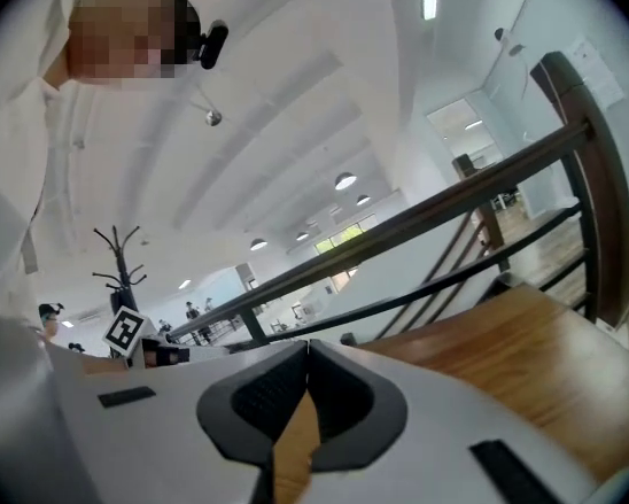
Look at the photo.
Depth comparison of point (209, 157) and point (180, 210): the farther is point (180, 210).
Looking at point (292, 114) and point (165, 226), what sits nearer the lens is point (292, 114).
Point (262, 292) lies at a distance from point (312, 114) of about 387 cm.
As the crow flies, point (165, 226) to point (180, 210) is 81 cm.
